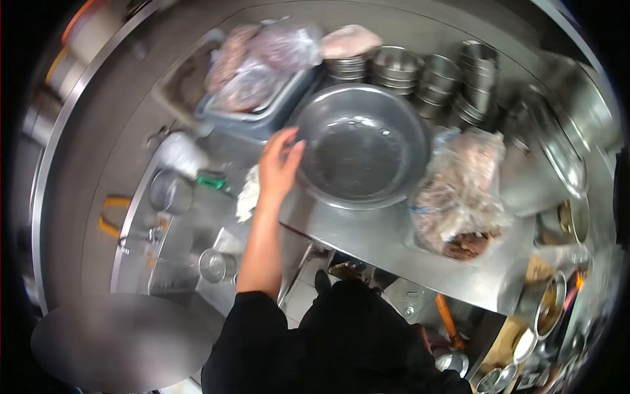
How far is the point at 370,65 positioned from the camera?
1.670ft

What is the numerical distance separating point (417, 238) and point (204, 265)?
0.973 m

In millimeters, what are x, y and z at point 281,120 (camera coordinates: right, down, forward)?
(-129, -243, 584)

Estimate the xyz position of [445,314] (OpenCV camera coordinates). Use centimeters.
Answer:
(75.0, 70.9, 91.7)

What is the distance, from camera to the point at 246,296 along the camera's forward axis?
337mm

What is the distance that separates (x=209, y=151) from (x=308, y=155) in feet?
1.458

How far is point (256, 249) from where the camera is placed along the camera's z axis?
0.367 metres

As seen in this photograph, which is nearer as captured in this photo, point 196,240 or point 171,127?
point 171,127

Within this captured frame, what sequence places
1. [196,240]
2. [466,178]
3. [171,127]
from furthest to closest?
[196,240], [171,127], [466,178]

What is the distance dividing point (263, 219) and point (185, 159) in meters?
0.478

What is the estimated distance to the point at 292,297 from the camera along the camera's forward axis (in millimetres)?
1365

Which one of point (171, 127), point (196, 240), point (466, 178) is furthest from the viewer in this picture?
point (196, 240)

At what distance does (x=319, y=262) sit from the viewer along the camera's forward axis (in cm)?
140.0

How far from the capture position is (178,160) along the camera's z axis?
1.867 ft

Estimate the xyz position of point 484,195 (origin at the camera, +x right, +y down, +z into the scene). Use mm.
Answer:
(371, -9, 354)

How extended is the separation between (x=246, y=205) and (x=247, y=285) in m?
0.299

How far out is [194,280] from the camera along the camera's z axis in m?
0.885

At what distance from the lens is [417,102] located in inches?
24.69

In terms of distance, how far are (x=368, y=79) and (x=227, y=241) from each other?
104.6 cm

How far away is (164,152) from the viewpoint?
1.760ft

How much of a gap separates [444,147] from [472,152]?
0.081 meters

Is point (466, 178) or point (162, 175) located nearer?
point (466, 178)
